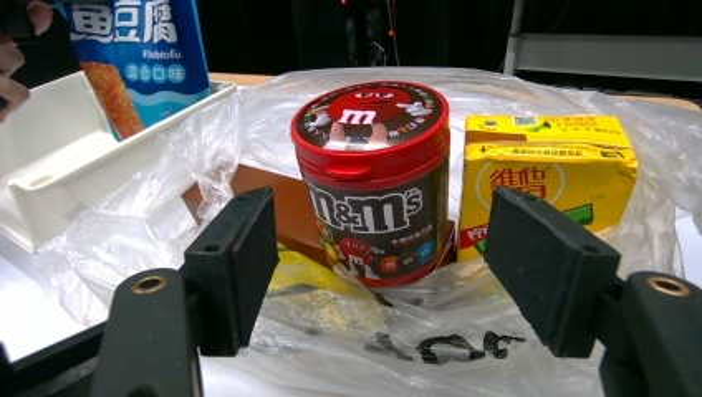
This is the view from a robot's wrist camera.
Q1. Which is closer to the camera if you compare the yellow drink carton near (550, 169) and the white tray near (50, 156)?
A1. yellow drink carton

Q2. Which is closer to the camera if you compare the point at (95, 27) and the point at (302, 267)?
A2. point at (302, 267)

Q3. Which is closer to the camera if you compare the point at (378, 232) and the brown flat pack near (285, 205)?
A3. point at (378, 232)

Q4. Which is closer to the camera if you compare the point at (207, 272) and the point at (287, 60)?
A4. point at (207, 272)

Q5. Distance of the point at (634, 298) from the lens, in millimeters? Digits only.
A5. 61

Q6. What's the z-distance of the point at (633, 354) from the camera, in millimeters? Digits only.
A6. 63

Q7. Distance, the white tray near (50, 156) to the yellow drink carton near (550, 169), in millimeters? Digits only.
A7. 569

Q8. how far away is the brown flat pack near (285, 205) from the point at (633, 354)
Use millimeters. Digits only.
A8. 188

